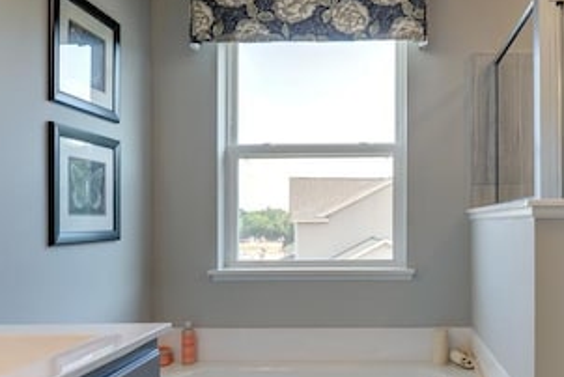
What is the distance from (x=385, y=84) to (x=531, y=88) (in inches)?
32.7

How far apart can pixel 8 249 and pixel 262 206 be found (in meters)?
1.19

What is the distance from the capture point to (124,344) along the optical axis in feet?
4.40

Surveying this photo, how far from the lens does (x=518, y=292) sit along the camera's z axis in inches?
62.8

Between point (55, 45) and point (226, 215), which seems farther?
point (226, 215)

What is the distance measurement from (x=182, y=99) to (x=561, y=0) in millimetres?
1709

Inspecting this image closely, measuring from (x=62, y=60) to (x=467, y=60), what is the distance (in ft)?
5.35

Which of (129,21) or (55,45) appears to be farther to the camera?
(129,21)

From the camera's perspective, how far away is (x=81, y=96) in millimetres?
2220

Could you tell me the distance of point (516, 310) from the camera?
63.9 inches

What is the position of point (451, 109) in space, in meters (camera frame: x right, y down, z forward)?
(0.78, -0.36, 2.56)

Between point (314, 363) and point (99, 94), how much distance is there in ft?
4.67

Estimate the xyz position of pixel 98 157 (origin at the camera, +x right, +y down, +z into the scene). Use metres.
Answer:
(-0.66, -0.10, 2.30)

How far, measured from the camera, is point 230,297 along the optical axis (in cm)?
271

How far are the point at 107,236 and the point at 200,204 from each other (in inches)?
20.7

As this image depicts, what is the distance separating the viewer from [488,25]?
2552mm

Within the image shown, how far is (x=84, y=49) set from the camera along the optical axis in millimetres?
2255

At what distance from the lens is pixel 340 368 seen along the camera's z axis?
2.49m

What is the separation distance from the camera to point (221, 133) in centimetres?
279

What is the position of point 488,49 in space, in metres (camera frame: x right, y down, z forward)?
(0.95, -0.64, 2.54)

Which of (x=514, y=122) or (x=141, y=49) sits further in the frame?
(x=141, y=49)
